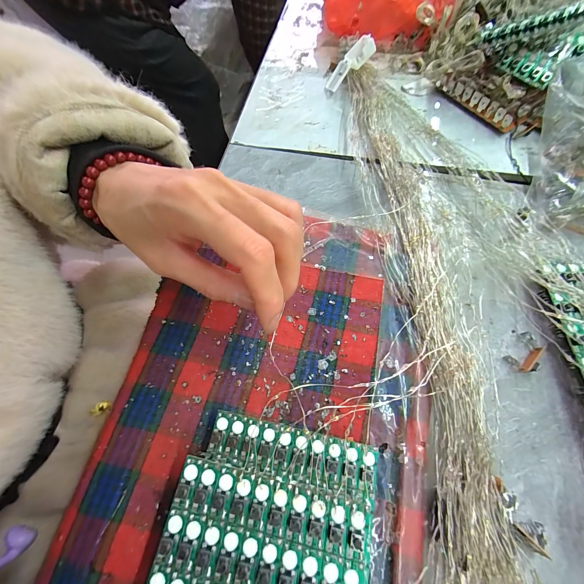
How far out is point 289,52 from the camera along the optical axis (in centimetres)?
32.1

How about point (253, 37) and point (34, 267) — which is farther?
point (253, 37)

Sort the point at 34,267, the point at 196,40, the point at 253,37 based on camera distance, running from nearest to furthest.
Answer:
the point at 34,267 < the point at 253,37 < the point at 196,40

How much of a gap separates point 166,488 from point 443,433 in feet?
0.548

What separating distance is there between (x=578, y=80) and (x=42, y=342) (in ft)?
1.453

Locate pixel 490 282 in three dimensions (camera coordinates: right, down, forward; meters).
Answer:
(0.150, -0.007, 0.205)

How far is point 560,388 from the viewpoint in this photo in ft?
0.580

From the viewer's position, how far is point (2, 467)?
5.82 inches

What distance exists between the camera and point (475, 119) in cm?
26.0

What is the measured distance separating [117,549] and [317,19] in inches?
21.45

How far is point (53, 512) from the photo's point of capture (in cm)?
22.5

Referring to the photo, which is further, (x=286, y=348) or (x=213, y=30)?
(x=213, y=30)

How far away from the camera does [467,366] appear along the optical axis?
0.532 ft

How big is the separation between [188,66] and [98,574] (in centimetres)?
95.1

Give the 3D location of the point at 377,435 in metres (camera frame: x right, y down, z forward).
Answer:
(0.053, 0.088, 0.167)

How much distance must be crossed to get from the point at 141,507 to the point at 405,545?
14.9cm

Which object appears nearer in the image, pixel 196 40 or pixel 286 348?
pixel 286 348

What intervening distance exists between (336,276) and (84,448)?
268 millimetres

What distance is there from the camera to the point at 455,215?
224 mm

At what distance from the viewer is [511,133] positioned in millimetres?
252

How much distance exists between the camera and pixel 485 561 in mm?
135

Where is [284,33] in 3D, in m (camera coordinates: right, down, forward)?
(-0.010, -0.327, 0.344)

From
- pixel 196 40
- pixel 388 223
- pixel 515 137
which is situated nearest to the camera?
pixel 388 223
